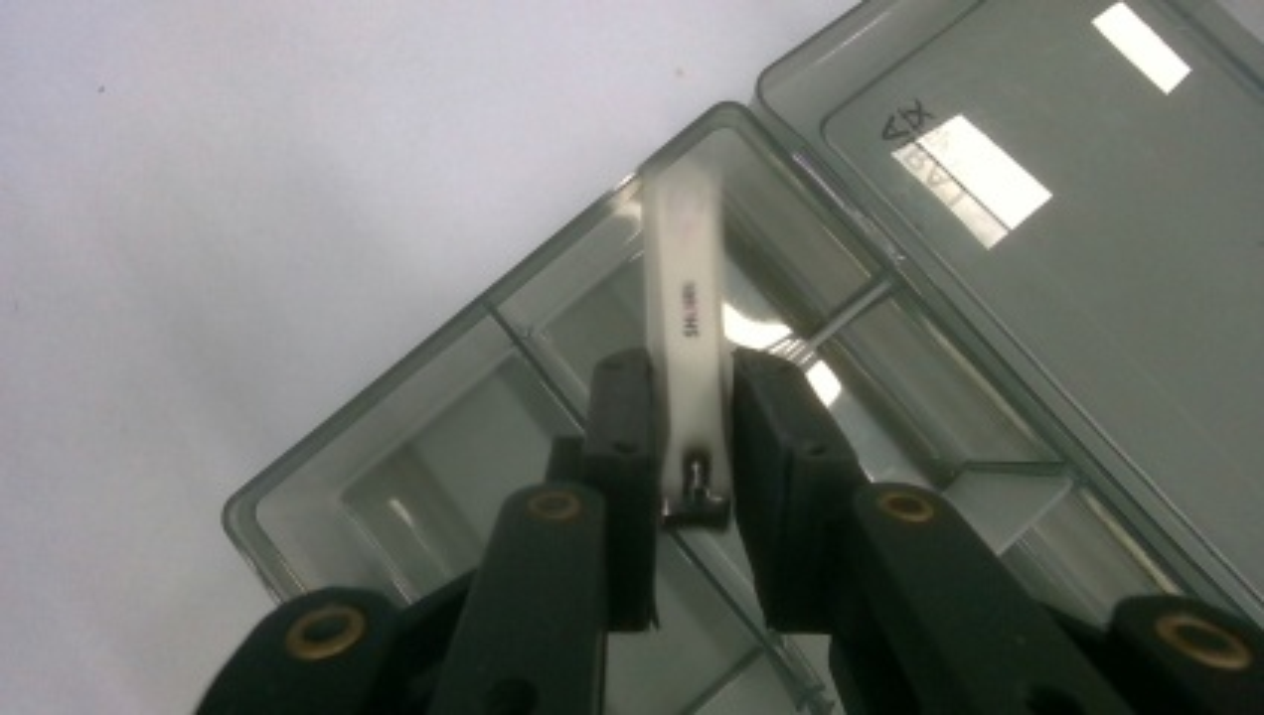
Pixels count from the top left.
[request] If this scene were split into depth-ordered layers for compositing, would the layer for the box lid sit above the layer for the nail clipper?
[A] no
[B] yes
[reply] A
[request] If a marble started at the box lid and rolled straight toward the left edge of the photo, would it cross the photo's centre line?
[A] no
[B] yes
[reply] B
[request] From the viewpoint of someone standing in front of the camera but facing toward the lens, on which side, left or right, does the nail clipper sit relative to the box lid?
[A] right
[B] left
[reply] A
